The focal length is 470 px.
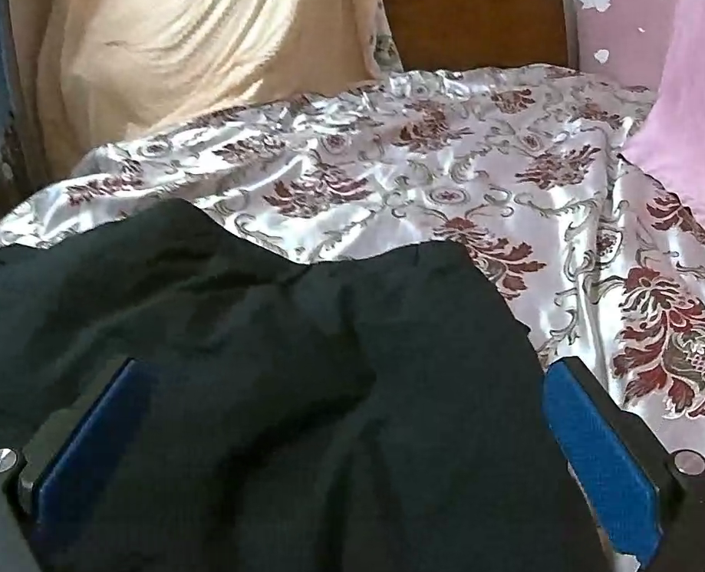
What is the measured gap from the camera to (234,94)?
1226 mm

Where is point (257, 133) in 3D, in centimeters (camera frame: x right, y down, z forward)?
(-20.1, -31.8, 94.6)

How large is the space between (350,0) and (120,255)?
62.90 inches

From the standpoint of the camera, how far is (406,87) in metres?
1.42

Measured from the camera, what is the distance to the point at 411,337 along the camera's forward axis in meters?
0.25

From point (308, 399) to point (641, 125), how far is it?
2.617 ft

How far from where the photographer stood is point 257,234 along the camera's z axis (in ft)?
1.99

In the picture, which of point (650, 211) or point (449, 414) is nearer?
point (449, 414)

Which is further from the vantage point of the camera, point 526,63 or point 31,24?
point 526,63

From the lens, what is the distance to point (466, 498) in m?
0.17

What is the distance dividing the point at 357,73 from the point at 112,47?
865 millimetres

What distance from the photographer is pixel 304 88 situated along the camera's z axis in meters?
1.40

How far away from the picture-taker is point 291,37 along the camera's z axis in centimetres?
129.7

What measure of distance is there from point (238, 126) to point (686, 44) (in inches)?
37.17

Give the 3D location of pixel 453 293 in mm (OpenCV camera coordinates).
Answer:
(60, 5, 276)

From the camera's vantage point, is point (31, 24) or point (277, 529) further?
point (31, 24)

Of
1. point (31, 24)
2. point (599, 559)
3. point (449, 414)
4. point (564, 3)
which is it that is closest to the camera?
point (599, 559)

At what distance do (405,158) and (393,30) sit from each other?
1064 mm

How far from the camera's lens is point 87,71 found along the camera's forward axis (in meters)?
1.17

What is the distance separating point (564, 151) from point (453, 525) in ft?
2.44

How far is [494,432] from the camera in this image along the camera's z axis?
0.19 m

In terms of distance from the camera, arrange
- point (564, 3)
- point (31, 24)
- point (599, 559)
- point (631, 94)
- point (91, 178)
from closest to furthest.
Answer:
point (599, 559)
point (91, 178)
point (631, 94)
point (31, 24)
point (564, 3)

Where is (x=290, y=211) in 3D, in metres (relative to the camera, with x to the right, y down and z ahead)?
(-0.089, -0.106, 0.665)
